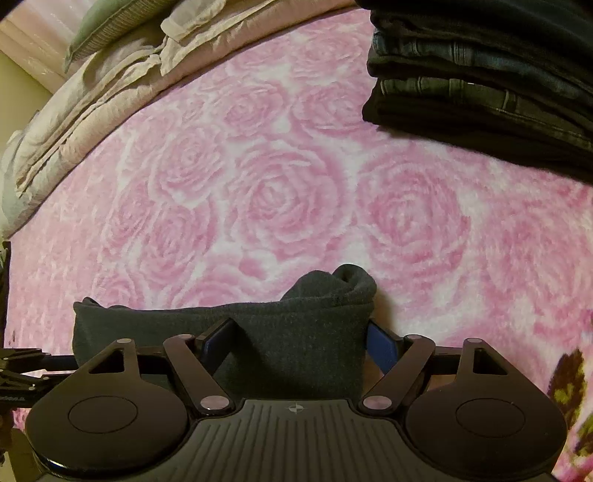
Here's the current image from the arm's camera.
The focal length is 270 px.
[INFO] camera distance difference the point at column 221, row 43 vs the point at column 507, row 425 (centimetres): 36
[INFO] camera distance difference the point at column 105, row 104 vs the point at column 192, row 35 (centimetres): 8
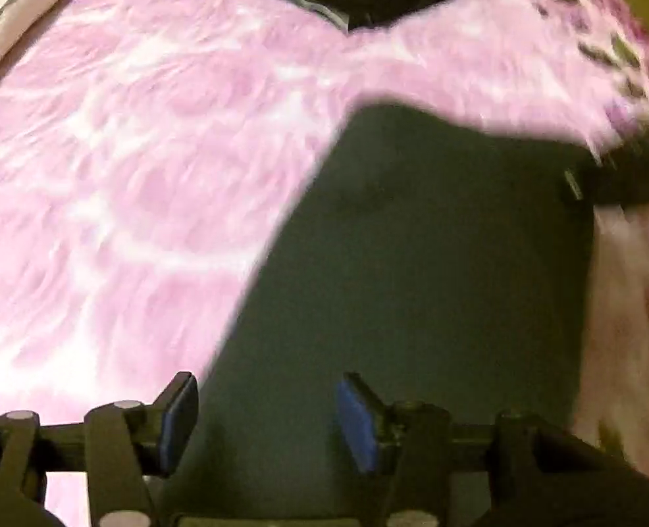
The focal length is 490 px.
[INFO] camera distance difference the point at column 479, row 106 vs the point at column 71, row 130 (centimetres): 6
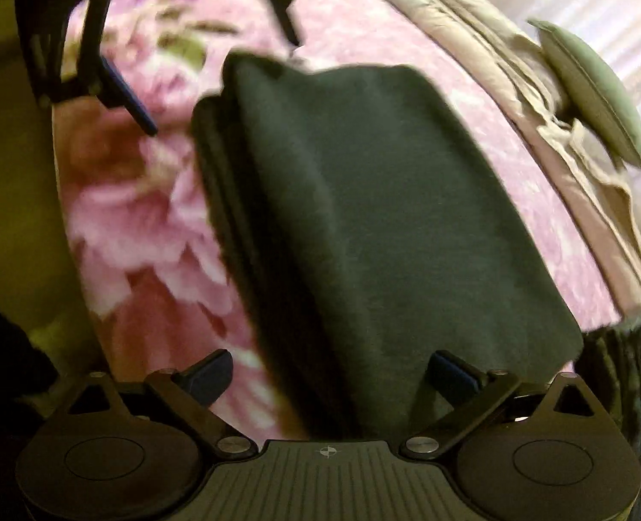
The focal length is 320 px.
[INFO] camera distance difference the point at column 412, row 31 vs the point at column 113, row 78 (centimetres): 49
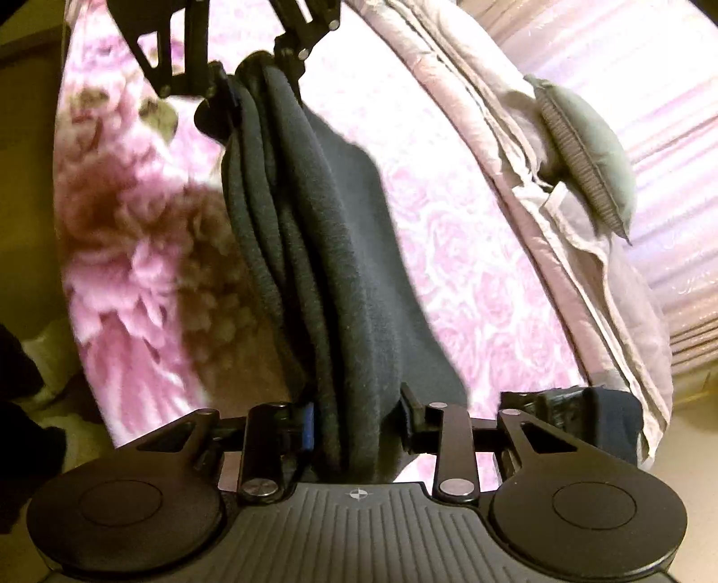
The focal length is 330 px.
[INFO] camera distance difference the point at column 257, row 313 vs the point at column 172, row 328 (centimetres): 5
